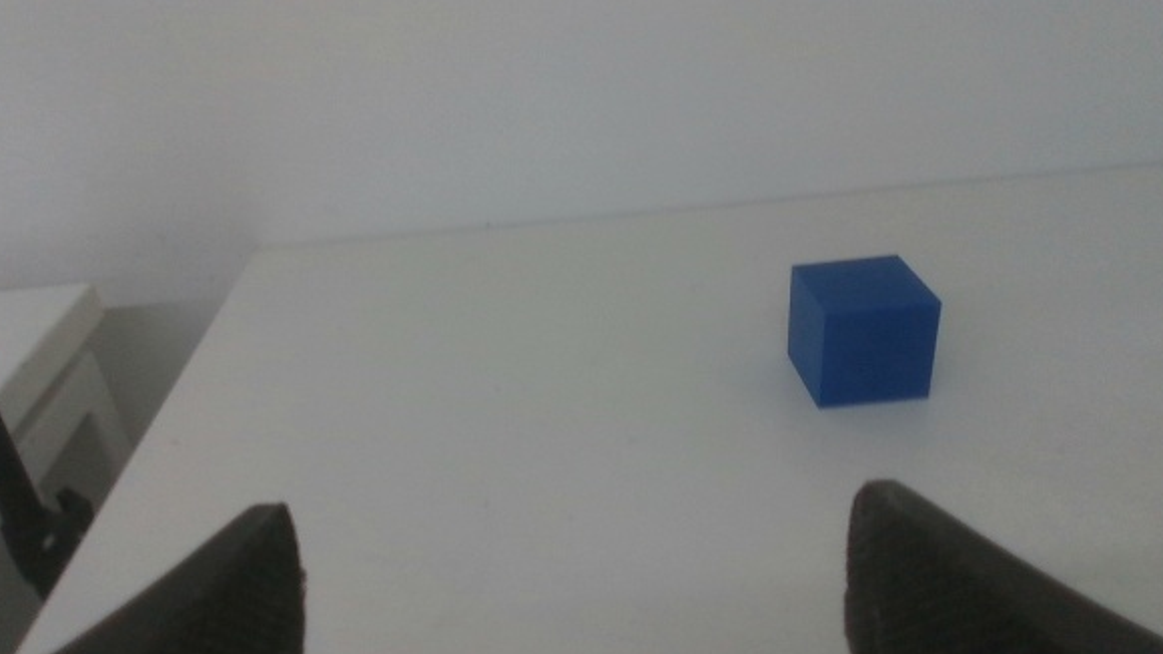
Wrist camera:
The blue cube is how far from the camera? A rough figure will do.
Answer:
The scene depth at the blue cube is 38 cm.
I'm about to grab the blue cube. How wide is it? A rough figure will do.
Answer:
The width across the blue cube works out to 7 cm.
